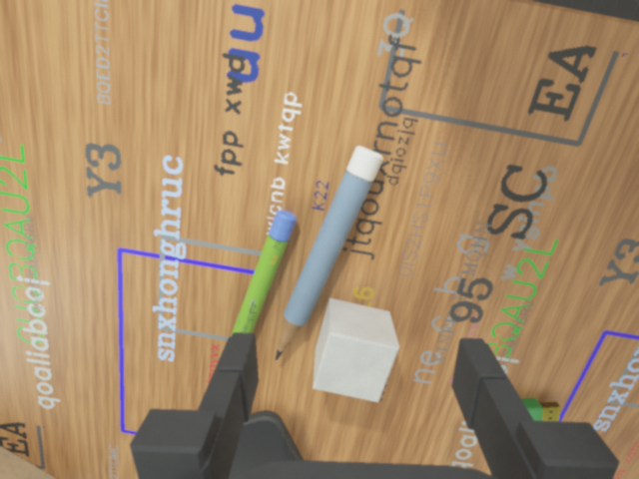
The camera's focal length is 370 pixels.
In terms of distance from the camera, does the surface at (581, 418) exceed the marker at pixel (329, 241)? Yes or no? Yes.
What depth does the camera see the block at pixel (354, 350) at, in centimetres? 18.5 centimetres.
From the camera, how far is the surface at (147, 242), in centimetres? 20.8 centimetres.
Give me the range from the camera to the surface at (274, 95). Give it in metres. 0.179 metres.
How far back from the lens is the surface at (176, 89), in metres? 0.179 metres.
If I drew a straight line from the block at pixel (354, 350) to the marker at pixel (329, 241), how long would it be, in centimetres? 5.6 centimetres.
